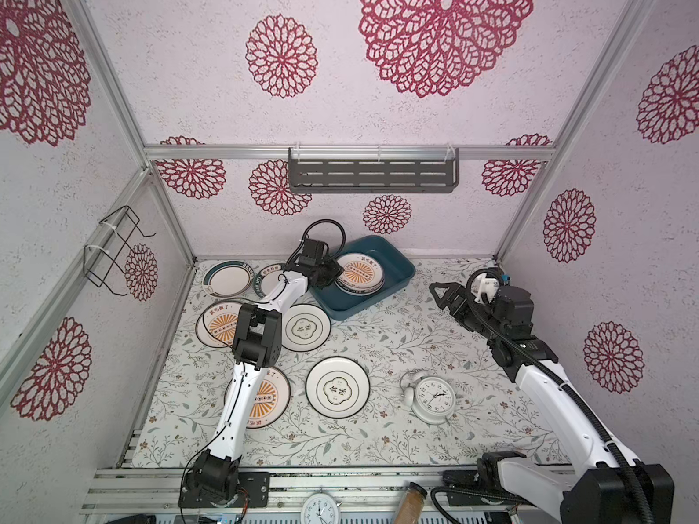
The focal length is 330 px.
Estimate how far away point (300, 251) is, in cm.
93.0
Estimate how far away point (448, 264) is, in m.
1.231
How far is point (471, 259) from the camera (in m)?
1.253
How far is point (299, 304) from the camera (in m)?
1.094
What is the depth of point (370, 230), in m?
1.211
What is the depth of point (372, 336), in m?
1.024
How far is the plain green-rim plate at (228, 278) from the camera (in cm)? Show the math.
Endpoints: (203, 278), (254, 278)
Actual span ≈ 18.1 cm
Apparent span = 254 - 203 = 51 px
Distance from the camera = focal length × actual span / apparent span = 330 × 18.1 / 51 = 117.1 cm
